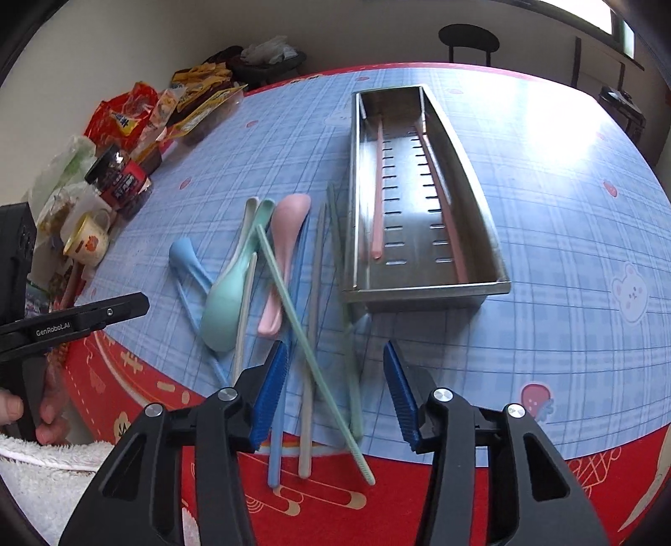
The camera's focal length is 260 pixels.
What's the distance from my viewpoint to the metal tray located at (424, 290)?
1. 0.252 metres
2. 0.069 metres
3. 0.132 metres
3. 0.132 metres

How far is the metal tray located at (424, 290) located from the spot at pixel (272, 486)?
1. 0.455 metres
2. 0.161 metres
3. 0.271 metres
2. 0.161 metres

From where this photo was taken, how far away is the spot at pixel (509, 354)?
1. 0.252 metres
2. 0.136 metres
2. 0.136 metres

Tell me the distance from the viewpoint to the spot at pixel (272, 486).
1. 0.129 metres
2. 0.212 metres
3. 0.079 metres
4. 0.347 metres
1. 0.129 metres

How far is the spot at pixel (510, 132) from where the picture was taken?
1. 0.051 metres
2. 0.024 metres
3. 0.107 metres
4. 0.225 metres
4. 0.225 metres

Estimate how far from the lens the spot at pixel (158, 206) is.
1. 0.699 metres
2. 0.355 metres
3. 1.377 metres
2. 0.355 metres

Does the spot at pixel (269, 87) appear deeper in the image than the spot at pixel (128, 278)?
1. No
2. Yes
2. Yes

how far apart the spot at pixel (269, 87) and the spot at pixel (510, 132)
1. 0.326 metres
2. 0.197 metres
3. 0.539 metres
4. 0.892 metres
3. 0.539 metres

